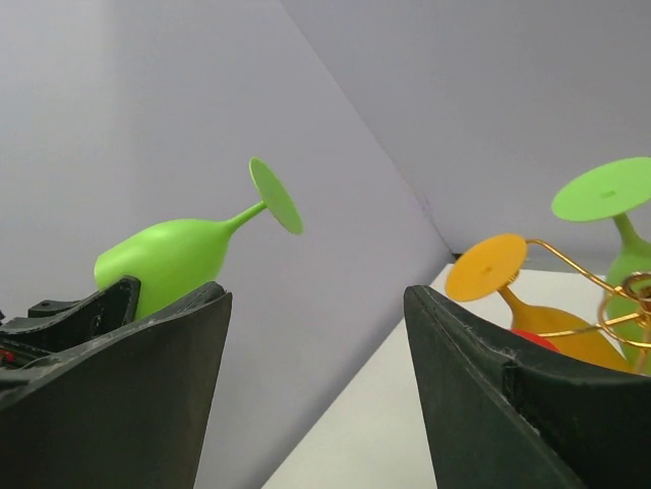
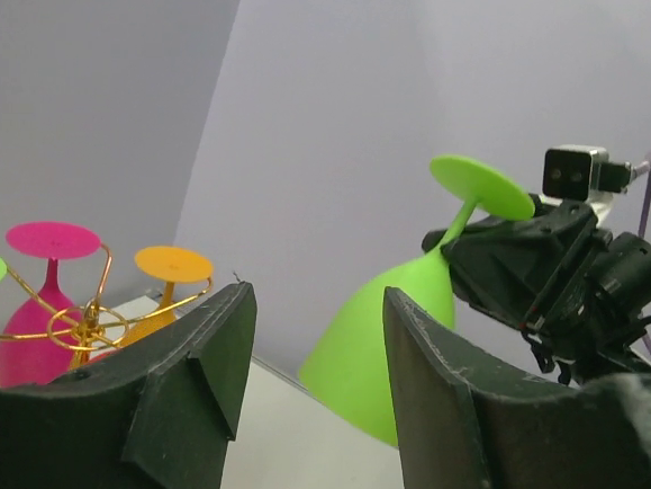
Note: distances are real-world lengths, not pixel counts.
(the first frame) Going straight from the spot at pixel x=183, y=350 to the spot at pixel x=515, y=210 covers 30.8 in.
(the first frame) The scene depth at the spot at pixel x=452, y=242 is 39.1 in.
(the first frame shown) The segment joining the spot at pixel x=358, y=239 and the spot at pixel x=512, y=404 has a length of 32.6 in.
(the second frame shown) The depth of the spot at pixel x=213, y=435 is 4.0 in.
